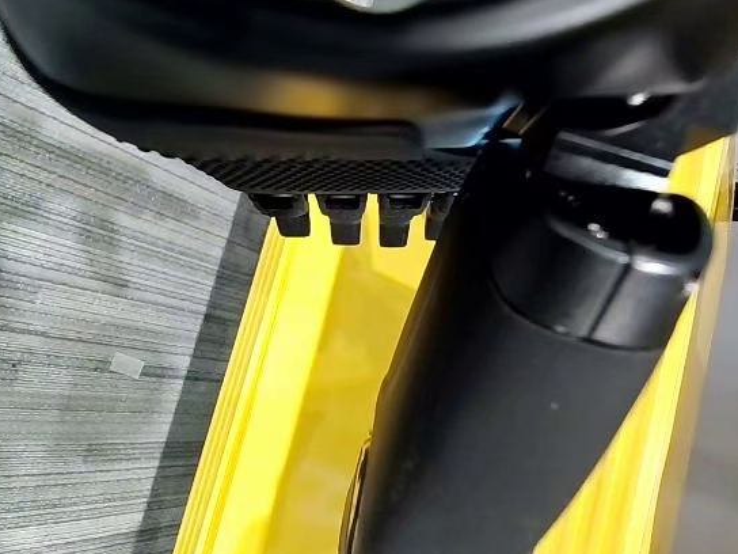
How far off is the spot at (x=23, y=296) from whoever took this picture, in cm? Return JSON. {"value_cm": 45.8}
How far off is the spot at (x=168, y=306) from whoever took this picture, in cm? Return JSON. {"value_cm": 55.7}
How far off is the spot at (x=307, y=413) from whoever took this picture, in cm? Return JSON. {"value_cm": 52.1}
